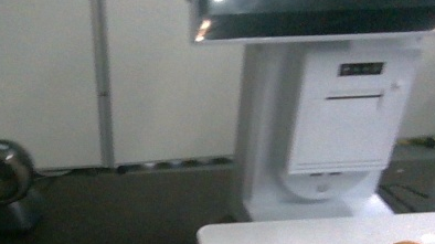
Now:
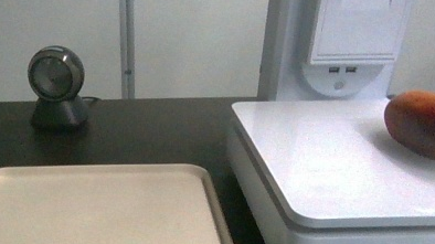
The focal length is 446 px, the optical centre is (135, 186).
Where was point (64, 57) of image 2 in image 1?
[8, 157]
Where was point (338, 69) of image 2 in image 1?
[321, 173]
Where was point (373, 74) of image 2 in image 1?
[361, 175]
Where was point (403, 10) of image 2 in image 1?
[393, 115]
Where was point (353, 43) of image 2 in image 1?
[337, 151]
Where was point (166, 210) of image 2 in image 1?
out of view
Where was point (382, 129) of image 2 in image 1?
out of view
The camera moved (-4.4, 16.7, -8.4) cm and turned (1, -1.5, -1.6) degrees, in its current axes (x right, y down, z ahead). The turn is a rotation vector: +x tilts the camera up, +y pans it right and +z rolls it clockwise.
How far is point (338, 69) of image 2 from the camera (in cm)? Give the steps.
In image 1: (321, 173)
Lens distortion: small
Without the rotation = (321, 173) rotated by (-1, 1.5, 1.6) degrees = (335, 186)
Shift in y = 186 - 69 = 117 px
Pixels from centre = 186 - 186 = 0 px
Depth = (focal length * move down - pixels from centre * move ahead) / shift = (446 * 16.7 - 0 * (-8.4)) / 117 = (7448.2 - 0) / 117 = 7448.2 / 117 = 63.7 cm
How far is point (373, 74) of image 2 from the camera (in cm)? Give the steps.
In image 1: (361, 175)
Lens distortion: small
Without the rotation = (361, 175) rotated by (-1, 1.5, 1.6) degrees = (376, 189)
Shift in y = 189 - 74 = 115 px
Pixels from centre = 189 - 186 = 3 px
Depth = (focal length * move down - pixels from centre * move ahead) / shift = (446 * 16.7 - 3 * (-8.4)) / 115 = (7448.2 - (-25.2)) / 115 = 7473.4 / 115 = 65.0 cm
